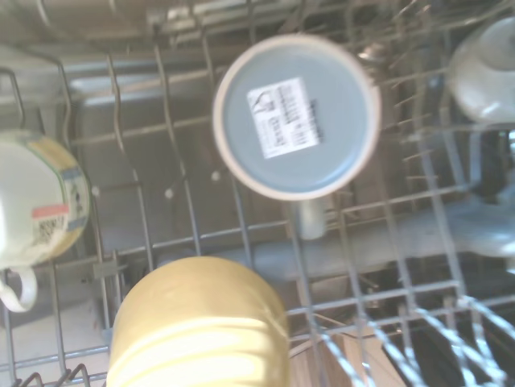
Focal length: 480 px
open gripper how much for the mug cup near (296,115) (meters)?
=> 0.076
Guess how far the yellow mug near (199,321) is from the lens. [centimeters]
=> 23.6
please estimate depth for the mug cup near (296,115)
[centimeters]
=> 22.5
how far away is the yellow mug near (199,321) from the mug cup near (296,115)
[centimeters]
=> 10.9
